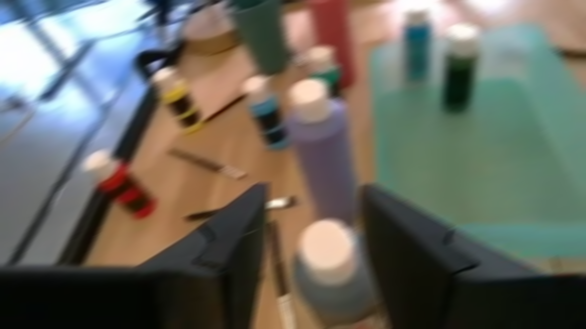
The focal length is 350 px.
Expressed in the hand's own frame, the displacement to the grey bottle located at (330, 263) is 14 millimeters right, 59 millimeters down and 41 millimeters forward.
